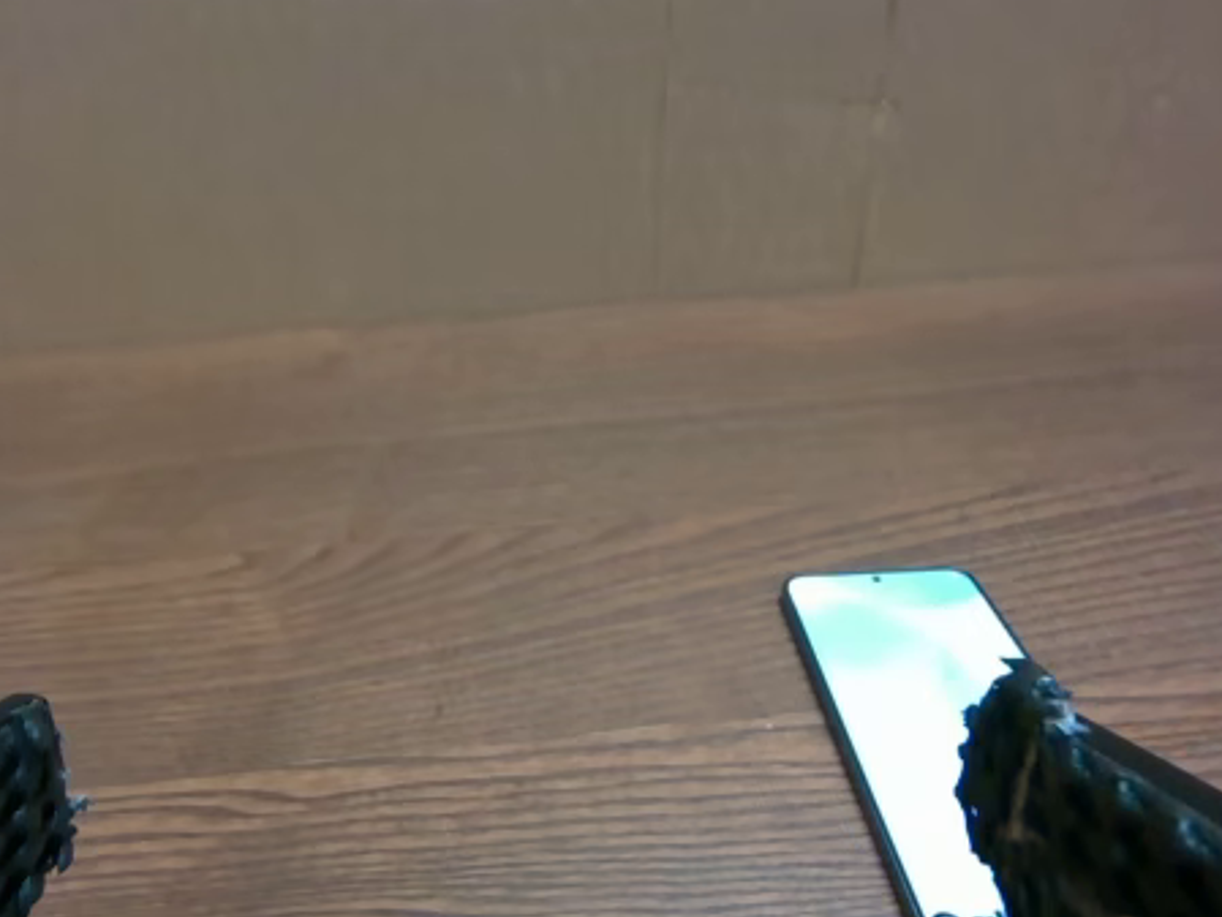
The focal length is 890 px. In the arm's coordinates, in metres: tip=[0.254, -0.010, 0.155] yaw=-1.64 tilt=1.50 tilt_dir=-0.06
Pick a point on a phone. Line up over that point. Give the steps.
Phone: pixel (904, 638)
Where the gripper would land: below the image
Offset right in the image ≈ 0.144 m
Offset up in the image ≈ 0.175 m
Image right, in the arm's axes = (cos(yaw), sin(yaw)) = (cos(-1.64), sin(-1.64)) = (-0.069, -0.998)
Image up, in the arm's axes = (-sin(yaw), cos(yaw)) = (0.998, -0.069)
Move = offset right × image right + offset up × image up = 0.144 × (-0.069, -0.998) + 0.175 × (0.998, -0.069) = (0.165, -0.156) m
Target = tip + move = (0.254, -0.010) + (0.165, -0.156) = (0.419, -0.166) m
Length of the move = √(0.165² + (-0.156)²) = 0.227 m
Lined up before the move (within 0.02 m)? 0.227 ≥ 0.02, so no
